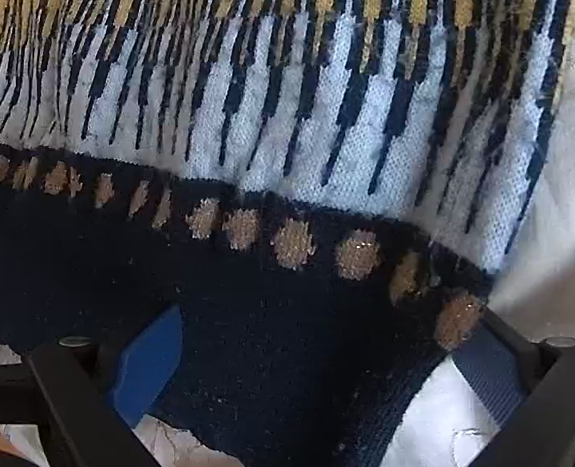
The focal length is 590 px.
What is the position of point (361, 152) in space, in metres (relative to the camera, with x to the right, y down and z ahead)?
(0.018, -0.019, 0.141)

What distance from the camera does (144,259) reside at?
0.592 feet

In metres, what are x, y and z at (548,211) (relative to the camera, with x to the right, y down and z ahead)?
(0.056, -0.004, 0.119)

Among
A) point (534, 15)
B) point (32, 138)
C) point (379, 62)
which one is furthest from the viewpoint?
point (32, 138)

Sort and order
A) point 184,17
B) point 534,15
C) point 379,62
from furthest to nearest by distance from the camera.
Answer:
point 184,17, point 379,62, point 534,15

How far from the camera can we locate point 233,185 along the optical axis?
161 mm

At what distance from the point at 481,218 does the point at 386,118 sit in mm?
33

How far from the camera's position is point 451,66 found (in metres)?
0.129

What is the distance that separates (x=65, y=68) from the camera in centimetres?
19.9

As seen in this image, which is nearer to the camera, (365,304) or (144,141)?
(365,304)

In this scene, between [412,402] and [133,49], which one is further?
[133,49]

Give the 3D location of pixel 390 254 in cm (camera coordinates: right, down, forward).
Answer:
(2.4, 0.5, 13.8)

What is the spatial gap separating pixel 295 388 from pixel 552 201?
79 mm

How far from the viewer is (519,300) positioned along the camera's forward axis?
0.124 m

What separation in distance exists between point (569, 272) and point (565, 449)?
0.062 m

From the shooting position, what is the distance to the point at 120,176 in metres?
0.189

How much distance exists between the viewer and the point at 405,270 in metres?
0.136

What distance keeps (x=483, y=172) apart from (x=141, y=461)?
9.2 centimetres

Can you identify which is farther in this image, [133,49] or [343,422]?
[133,49]

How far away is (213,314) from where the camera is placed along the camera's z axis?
16.5 centimetres

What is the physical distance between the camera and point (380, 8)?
13.6cm

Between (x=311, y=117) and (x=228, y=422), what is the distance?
0.089 metres

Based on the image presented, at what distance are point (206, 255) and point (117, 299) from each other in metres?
0.042
